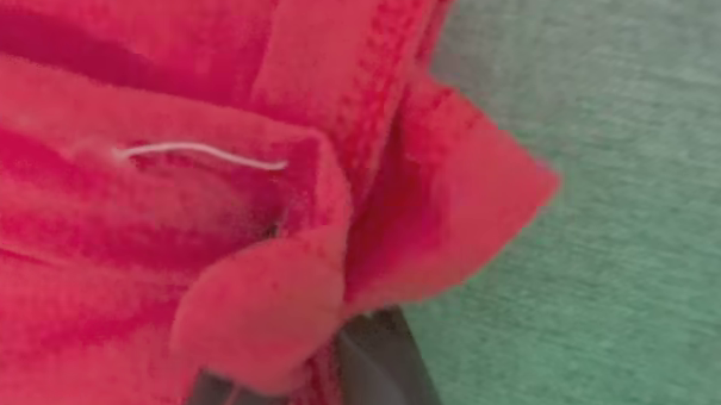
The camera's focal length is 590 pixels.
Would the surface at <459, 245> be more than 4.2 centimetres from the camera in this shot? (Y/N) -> Y
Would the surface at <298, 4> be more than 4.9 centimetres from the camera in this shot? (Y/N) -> Y
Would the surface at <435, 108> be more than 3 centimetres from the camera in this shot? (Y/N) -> Y
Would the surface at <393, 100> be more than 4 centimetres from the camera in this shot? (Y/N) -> Y
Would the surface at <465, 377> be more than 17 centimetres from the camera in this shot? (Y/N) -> N
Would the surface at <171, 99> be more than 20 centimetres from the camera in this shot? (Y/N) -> N
